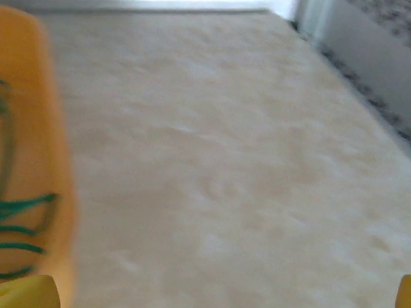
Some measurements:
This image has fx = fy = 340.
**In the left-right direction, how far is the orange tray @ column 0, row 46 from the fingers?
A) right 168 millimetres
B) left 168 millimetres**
B)

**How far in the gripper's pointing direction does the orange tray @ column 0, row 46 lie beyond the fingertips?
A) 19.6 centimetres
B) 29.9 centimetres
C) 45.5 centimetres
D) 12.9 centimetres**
A)

